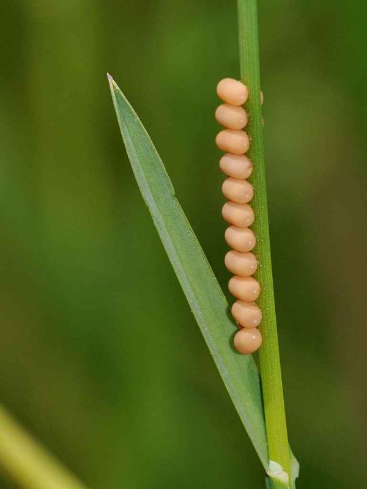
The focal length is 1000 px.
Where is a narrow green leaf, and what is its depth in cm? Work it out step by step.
Pixel: (194, 274)
Edge pixels: (111, 78), (267, 469)
Size in the image = √((267 - 111)² + (469 - 78)²) = 421 px
Physical size ≈ 2.9 cm
Depth = focal length · physical size / size in the image = 1000 · 2.9 / 421 = 6.9 cm
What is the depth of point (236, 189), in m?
0.067
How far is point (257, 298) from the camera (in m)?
0.068
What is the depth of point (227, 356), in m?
0.070
